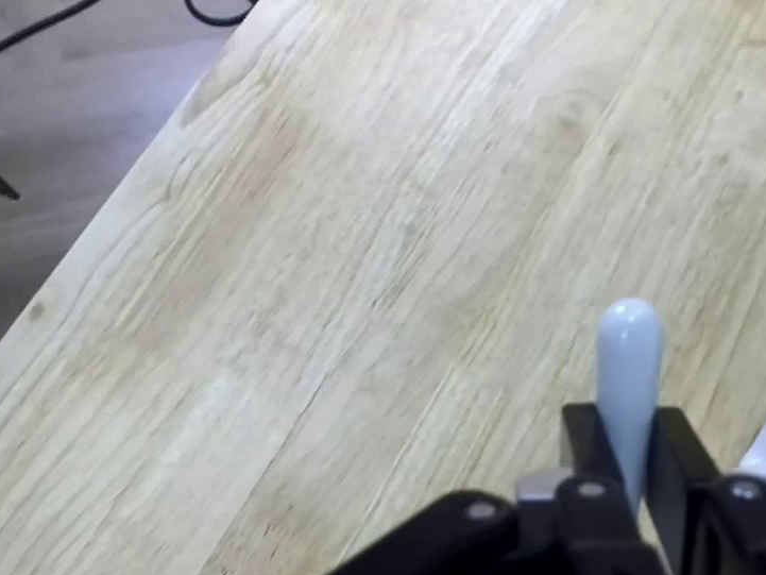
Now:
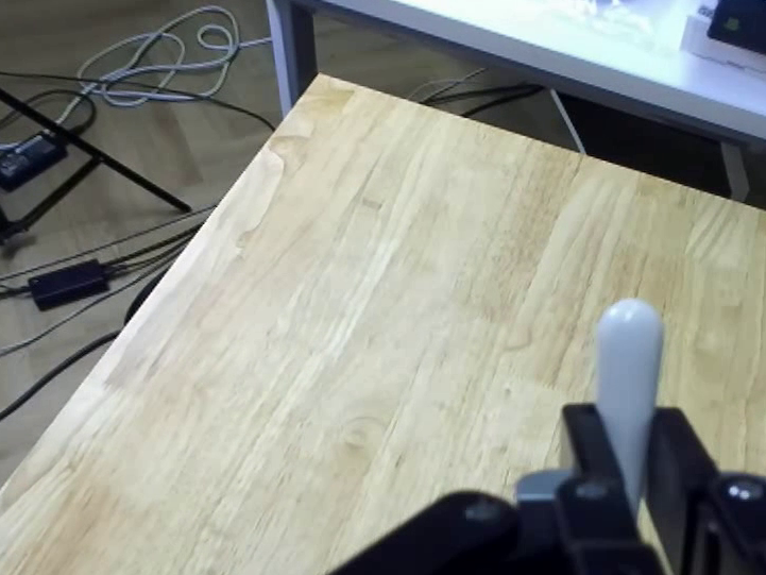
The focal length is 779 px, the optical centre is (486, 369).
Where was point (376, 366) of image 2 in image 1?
[600, 31]
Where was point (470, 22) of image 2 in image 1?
out of view
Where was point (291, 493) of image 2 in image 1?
[497, 161]
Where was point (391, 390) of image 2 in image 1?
[614, 65]
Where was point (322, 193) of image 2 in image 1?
out of view
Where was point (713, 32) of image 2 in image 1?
out of view
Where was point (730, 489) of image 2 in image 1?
on the gripper
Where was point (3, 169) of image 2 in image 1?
out of view
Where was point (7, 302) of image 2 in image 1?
out of view
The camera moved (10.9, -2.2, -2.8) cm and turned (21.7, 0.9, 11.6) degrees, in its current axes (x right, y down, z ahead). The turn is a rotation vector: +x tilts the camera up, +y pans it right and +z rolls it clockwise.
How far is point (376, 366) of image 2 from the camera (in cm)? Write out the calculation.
Match in image 1: (600, 31)
Lens distortion: small
Without the rotation = (600, 31) rotated by (-21.7, -0.9, -11.6) degrees = (542, 331)
Parallax in x = 542 - 376 = 166 px
Pixels from centre = 542 - 486 = 56 px
Depth = (focal length × move right - pixels from centre × move ahead) / parallax = (779 × 10.9 - 56 × (-2.8)) / 166 = (8491.1 - (-156.8)) / 166 = 8647.9 / 166 = 52.1 cm
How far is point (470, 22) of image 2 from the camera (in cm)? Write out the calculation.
Match in image 1: out of view, so can't triangulate
Depth ≈ 67.6 cm
